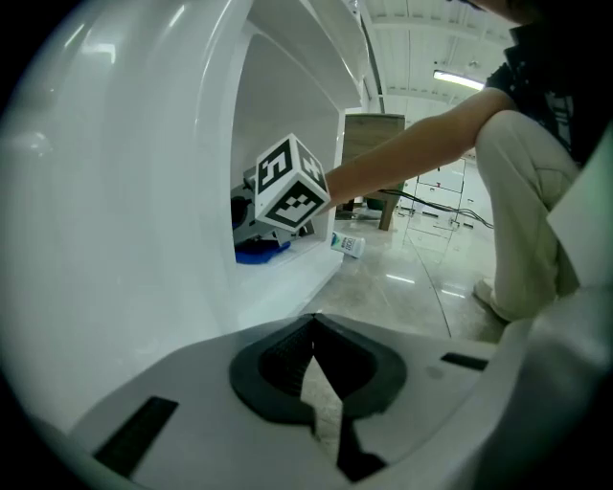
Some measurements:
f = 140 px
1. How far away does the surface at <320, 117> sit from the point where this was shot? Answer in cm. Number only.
25.3
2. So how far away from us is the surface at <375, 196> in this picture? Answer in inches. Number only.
32.4
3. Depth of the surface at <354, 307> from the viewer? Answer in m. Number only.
0.244
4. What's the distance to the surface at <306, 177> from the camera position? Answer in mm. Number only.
124
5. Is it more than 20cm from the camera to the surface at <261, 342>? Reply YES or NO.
NO.
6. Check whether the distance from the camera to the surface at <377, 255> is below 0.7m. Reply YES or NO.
YES.
